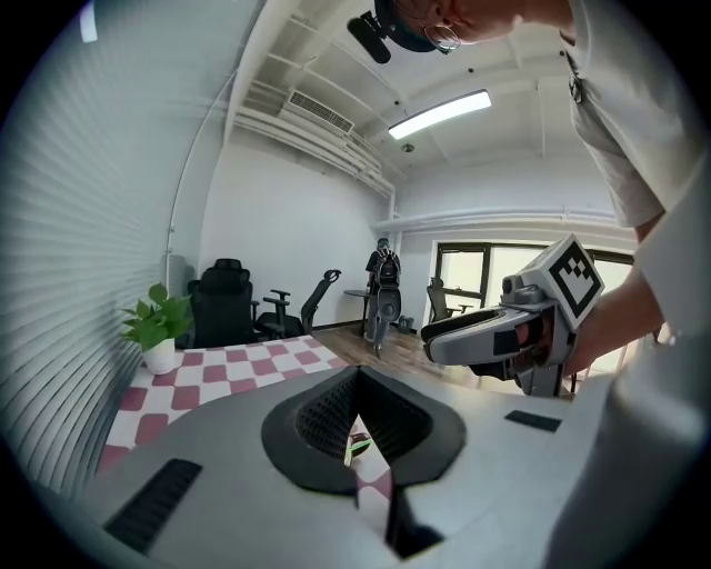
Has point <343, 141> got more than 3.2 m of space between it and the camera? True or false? False
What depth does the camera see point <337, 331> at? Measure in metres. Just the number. 2.81
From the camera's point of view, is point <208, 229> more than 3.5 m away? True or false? False
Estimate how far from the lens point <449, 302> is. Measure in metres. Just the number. 2.89
